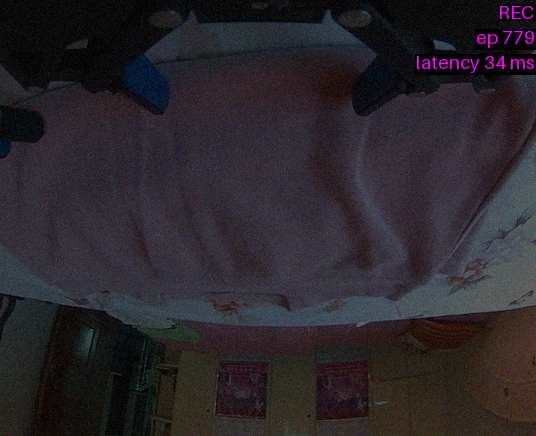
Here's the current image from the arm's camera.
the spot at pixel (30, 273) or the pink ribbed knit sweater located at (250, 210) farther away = The spot at pixel (30, 273)
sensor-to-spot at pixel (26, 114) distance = 13.7 cm
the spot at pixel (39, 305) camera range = 222.6 cm
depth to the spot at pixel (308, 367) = 216.8 cm
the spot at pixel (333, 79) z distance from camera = 14.1 cm
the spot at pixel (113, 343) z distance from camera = 307.8 cm
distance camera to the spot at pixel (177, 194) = 19.9 cm
